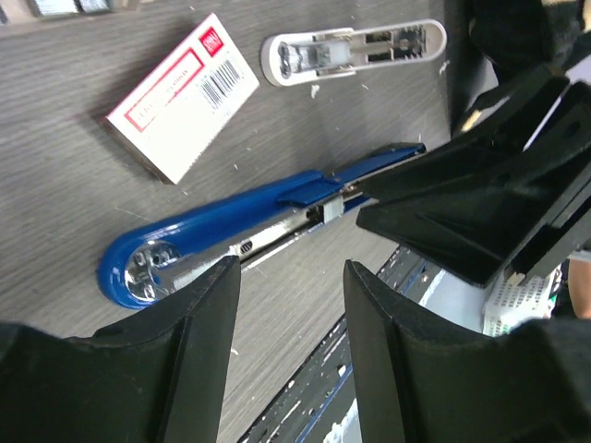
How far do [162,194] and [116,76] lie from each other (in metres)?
0.054

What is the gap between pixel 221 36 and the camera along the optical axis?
161 millimetres

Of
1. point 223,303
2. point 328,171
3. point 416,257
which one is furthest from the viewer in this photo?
point 416,257

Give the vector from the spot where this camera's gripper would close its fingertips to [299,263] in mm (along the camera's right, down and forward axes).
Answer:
(5, 12, 113)

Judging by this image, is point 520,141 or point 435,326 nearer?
point 435,326

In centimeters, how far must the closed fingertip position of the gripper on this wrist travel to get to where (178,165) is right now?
6.4

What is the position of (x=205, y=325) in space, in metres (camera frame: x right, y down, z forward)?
(-0.023, 0.026, 0.093)

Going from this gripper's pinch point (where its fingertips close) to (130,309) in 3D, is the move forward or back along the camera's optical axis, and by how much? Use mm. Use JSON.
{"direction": "forward", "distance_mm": 20}

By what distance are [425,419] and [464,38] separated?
483 millimetres

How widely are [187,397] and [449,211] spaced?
162mm

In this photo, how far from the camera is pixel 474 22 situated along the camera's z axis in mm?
413

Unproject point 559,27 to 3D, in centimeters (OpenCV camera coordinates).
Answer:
(23.4, -17.3, 31.8)

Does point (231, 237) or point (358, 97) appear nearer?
point (231, 237)

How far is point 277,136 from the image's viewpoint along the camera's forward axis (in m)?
0.223

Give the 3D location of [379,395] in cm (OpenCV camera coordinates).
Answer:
(2.0, 4.1, 8.6)

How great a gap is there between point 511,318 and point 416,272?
0.437 meters

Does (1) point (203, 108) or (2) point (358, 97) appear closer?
(1) point (203, 108)

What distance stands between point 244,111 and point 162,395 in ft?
0.538

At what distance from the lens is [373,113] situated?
0.996ft

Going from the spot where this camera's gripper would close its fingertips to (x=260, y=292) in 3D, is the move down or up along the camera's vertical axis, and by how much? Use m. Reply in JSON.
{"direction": "down", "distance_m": 0.028}

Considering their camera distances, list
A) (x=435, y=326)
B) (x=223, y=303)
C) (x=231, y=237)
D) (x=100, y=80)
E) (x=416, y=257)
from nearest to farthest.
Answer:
(x=435, y=326) < (x=223, y=303) < (x=100, y=80) < (x=231, y=237) < (x=416, y=257)

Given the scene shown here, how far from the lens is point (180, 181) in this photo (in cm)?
17.8

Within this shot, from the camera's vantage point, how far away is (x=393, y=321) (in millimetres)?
82

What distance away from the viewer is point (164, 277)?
0.514 ft

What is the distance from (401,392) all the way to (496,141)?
0.589ft

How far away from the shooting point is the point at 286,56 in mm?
204

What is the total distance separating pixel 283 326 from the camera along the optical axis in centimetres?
26.1
